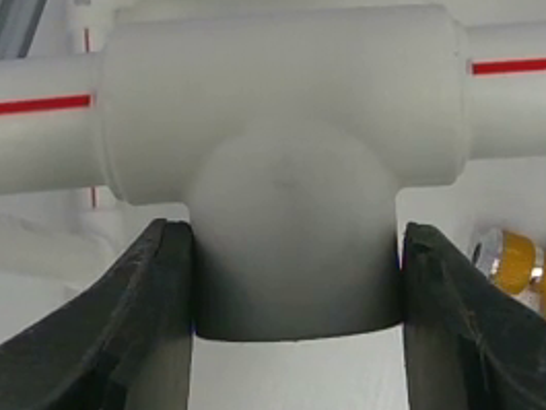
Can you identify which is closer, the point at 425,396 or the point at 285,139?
the point at 425,396

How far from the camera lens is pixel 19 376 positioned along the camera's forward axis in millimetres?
80

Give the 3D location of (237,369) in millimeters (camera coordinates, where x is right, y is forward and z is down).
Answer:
(-21, 520, 102)

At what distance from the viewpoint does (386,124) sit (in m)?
0.142

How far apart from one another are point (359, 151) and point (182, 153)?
31 mm

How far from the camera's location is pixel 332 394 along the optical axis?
0.514 meters

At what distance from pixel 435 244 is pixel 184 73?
53 millimetres

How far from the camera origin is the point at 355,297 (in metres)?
0.144

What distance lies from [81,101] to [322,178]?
0.052m

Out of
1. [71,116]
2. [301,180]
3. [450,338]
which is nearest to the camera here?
[450,338]

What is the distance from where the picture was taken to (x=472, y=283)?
108 millimetres

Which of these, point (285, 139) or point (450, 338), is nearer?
point (450, 338)

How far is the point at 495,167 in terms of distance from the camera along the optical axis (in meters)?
0.525

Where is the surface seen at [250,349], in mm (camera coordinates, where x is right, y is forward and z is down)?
(-14, 521, 90)

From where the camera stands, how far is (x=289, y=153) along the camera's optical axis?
139 mm

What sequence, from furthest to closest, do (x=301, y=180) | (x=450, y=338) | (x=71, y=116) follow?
(x=71, y=116)
(x=301, y=180)
(x=450, y=338)

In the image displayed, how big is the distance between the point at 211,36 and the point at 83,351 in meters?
0.074

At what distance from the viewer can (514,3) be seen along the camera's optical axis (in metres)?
0.538

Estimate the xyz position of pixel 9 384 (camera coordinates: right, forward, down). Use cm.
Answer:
(-2.4, 7.7, 1.6)

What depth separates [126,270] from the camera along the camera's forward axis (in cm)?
11.6

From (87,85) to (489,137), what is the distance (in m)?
0.079

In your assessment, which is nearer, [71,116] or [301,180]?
[301,180]

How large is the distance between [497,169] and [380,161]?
0.402 metres
